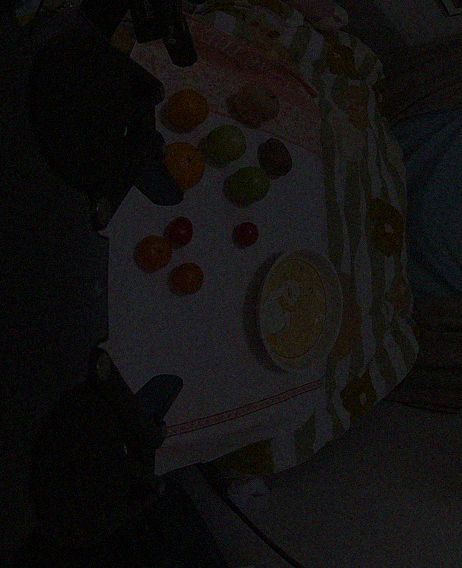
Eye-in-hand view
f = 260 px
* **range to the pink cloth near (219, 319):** 13.9 inches.
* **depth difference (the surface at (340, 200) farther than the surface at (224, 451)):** 21.0 inches.
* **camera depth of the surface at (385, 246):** 36.3 inches.
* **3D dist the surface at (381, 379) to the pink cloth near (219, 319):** 37.3 inches.
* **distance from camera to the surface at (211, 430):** 13.4 inches.
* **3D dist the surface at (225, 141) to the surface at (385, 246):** 33.2 inches.
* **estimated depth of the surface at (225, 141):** 12.1 inches.
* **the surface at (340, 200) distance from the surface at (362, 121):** 19.2 inches.
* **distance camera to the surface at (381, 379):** 38.4 inches.
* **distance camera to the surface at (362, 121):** 36.3 inches.
